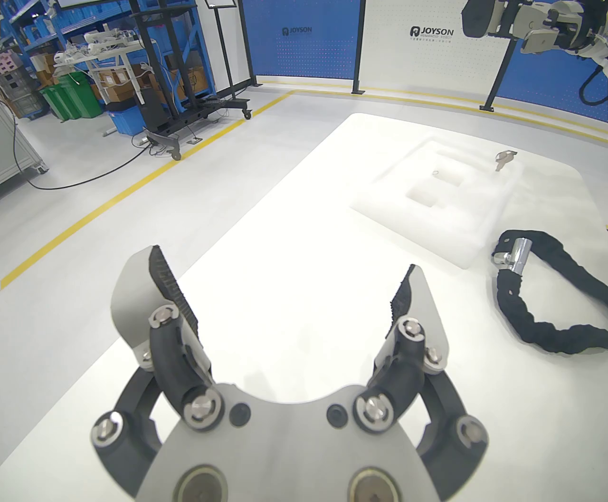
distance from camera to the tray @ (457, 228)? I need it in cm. 30.5 cm
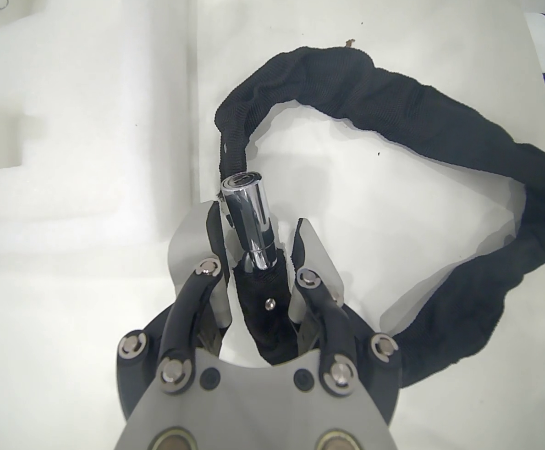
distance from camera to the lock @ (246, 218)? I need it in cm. 9.6 cm
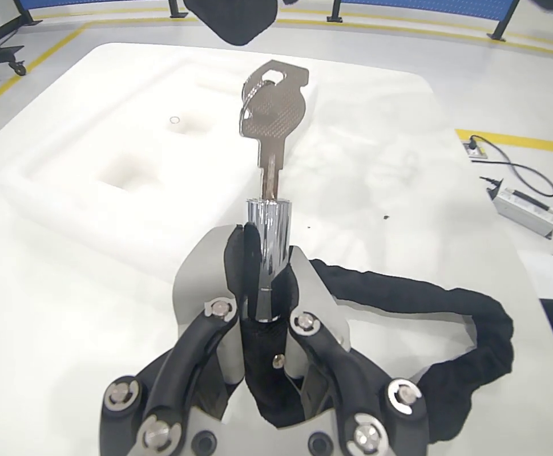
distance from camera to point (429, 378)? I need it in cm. 16.3 cm
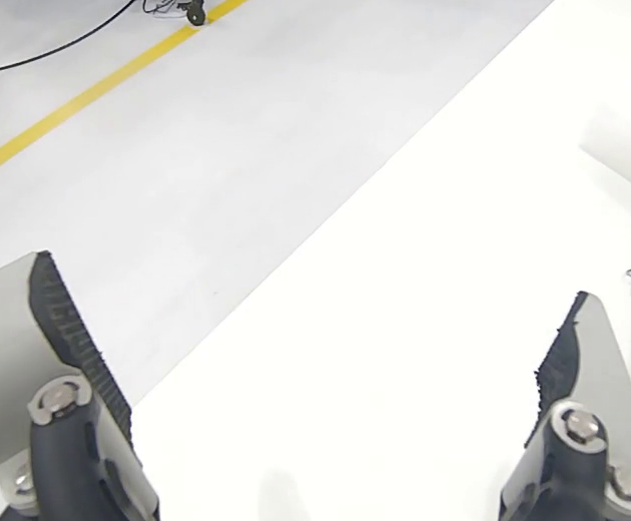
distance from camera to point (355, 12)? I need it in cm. 182.7 cm
